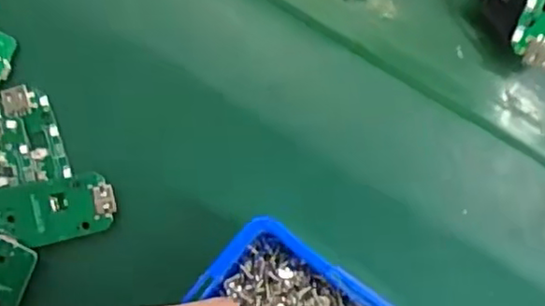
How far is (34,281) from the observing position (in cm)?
30.8

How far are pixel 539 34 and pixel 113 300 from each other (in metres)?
0.234

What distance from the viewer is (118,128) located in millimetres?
314

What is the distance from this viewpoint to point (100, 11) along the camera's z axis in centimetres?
31.9

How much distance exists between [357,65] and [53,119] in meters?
0.153

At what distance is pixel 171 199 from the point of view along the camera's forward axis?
1.021 feet

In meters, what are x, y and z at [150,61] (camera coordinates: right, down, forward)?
(-0.060, -0.046, 0.319)

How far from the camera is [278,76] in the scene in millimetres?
318

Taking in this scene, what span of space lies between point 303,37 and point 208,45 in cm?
4.7

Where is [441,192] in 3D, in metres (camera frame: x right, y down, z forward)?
(0.082, 0.019, 0.316)

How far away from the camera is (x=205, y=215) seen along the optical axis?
311 millimetres

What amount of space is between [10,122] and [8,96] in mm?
13

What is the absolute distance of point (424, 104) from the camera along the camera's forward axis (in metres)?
0.321

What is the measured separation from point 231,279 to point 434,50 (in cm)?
15.0

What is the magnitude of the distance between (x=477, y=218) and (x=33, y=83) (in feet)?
0.745

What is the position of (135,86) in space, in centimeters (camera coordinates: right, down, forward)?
(-6.8, -3.3, 31.7)

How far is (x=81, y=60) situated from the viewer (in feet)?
1.043

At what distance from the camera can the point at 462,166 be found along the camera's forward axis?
0.318 meters
